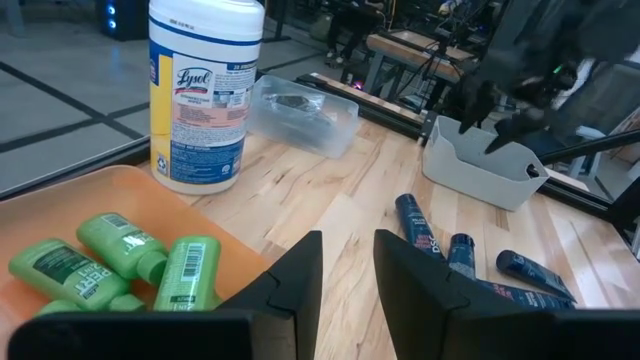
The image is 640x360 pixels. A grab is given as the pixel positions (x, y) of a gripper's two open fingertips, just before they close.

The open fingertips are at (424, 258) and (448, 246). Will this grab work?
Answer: No

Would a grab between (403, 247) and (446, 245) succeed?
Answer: No

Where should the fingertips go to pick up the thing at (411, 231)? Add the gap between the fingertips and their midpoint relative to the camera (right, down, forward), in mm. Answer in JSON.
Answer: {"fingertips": [[385, 221], [430, 222]], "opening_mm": 75, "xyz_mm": [120, 53, 450]}

